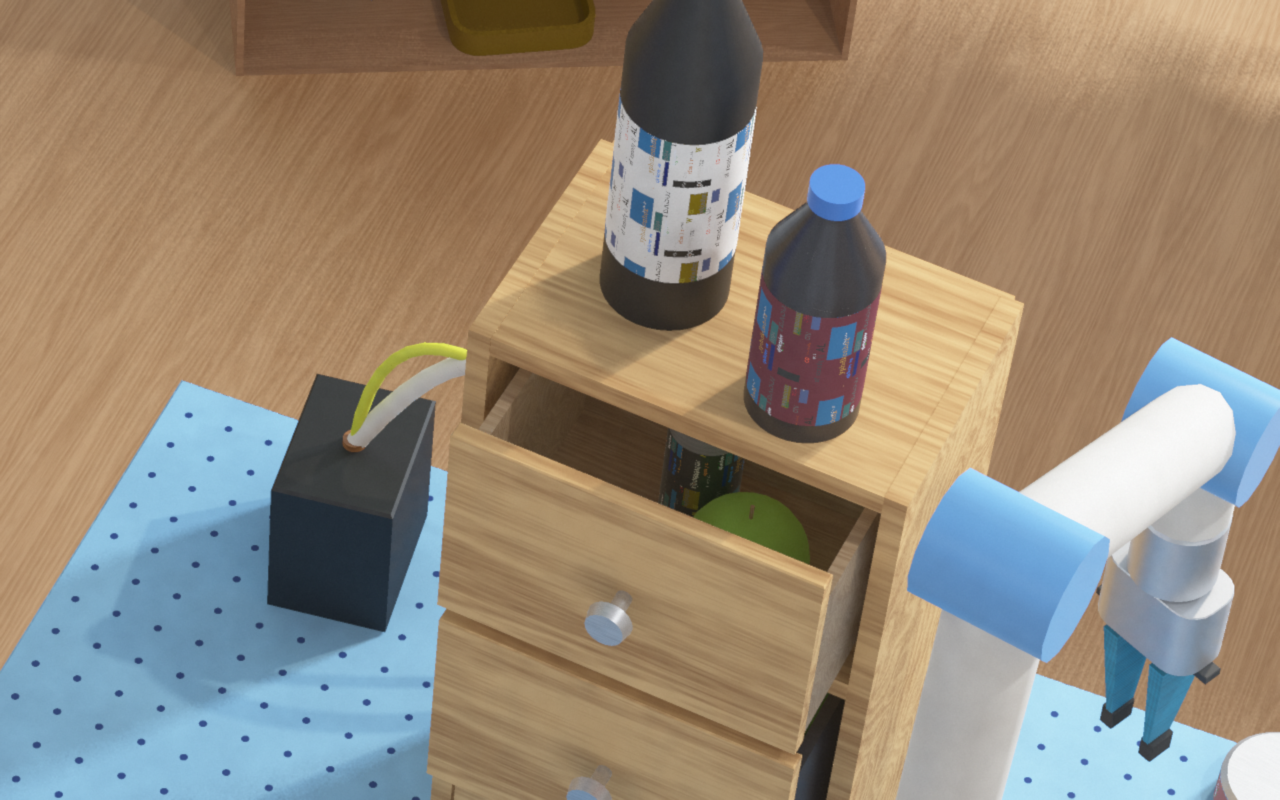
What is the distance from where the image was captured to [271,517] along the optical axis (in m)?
2.969

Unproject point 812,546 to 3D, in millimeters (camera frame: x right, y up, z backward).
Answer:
(104, -88, -2649)

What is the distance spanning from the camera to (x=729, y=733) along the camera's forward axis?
2573 mm

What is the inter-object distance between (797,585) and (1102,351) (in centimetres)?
198.6

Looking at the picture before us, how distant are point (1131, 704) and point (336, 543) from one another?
0.638 meters

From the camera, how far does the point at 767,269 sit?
2410 mm

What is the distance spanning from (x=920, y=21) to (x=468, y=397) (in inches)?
86.68

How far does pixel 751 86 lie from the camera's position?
2.409 m

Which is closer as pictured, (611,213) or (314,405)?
(611,213)

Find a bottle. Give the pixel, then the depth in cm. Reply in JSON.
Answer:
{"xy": [816, 313], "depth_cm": 240.2}

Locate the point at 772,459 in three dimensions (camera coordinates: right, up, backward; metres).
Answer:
(0.074, -0.033, -2.479)

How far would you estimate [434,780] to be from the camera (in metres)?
2.832

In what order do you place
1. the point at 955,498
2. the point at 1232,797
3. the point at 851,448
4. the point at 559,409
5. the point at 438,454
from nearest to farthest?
the point at 955,498 < the point at 851,448 < the point at 559,409 < the point at 1232,797 < the point at 438,454

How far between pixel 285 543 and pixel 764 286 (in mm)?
664

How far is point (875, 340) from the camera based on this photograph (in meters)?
2.538

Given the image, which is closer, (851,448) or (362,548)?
(851,448)

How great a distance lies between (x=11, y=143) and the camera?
14.605 ft

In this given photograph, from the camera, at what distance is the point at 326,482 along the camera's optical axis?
2.955m
